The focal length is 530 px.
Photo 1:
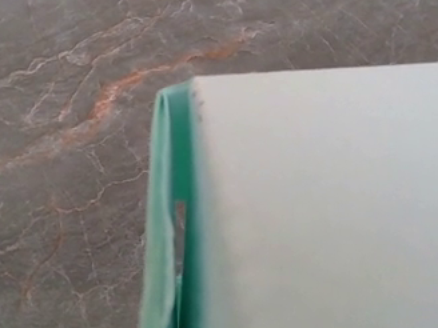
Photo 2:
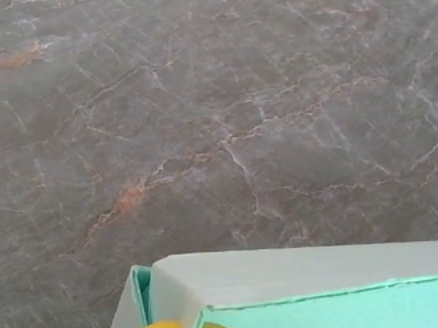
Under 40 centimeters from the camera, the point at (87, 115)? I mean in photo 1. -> yes
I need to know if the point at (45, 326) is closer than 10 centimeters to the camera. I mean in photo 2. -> no
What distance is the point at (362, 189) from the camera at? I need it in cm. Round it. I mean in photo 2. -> 28 centimeters
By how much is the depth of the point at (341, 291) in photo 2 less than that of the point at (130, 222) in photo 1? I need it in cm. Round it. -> 10 centimeters
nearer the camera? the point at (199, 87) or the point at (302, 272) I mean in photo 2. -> the point at (302, 272)
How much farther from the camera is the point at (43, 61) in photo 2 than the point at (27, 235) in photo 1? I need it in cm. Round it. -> 8 centimeters
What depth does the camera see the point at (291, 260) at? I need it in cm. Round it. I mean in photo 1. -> 5 centimeters
